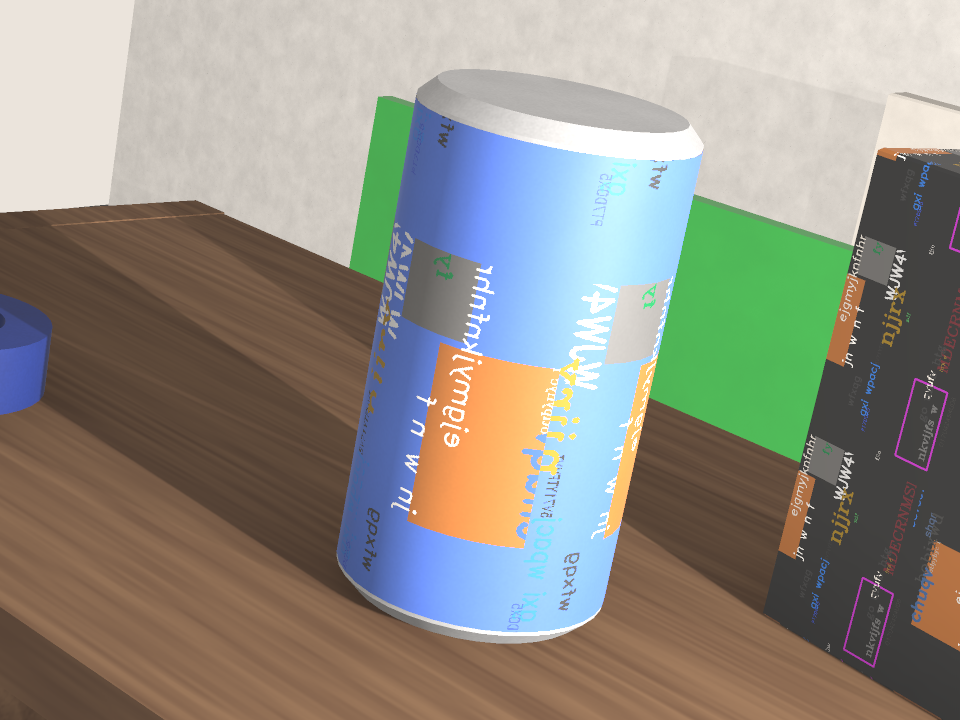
depth reading for the spot at pixel (172, 114) (inches) = 219.7
nearest pick (the spot at pixel (245, 211), the spot at pixel (439, 489)) = spot at pixel (439, 489)
the can near (514, 352) distance from lens (inches) = 16.5
the spot at pixel (546, 183) observed depth (inches) = 16.1
d(the can near (514, 352), the spot at pixel (546, 183)) (inches) = 1.5
estimated 3D distance, the spot at pixel (245, 211) to the spot at pixel (790, 660) (inches) = 196.1
the spot at pixel (577, 106) z distance from camera (inches) = 17.0
